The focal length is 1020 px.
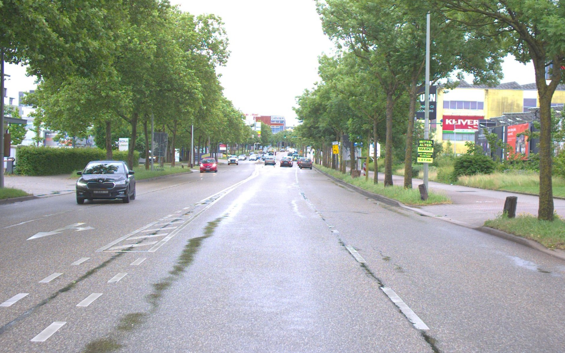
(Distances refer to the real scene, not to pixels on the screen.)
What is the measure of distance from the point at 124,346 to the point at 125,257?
712 cm

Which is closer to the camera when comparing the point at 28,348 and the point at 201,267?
the point at 28,348

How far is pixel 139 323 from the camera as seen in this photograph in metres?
9.48

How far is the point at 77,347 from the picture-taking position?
8177 millimetres

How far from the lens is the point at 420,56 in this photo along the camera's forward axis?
136ft

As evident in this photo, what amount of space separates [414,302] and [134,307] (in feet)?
9.94

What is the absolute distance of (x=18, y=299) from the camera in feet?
35.4

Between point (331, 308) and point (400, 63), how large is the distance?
32972 millimetres

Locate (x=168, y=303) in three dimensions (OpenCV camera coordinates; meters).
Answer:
(-1.20, 1.32, 10.71)

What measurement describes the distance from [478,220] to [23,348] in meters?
19.9

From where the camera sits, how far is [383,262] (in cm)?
1527

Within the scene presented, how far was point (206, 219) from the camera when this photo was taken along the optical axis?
24.4 metres

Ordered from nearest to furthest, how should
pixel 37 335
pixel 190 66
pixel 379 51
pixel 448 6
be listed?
1. pixel 37 335
2. pixel 448 6
3. pixel 379 51
4. pixel 190 66

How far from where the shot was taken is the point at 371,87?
52.1 meters

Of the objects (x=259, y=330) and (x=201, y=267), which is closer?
(x=259, y=330)

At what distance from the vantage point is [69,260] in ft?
47.9

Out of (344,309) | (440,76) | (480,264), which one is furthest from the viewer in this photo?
(440,76)

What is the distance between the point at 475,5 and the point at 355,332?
12.4m

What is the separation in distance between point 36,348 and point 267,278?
16.9 feet

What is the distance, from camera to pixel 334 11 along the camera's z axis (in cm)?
4124

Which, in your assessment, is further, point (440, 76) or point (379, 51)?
point (379, 51)

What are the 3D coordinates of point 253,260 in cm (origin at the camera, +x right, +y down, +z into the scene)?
(-42, 123, 1497)

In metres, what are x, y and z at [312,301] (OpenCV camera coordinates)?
(0.33, 1.35, 11.16)
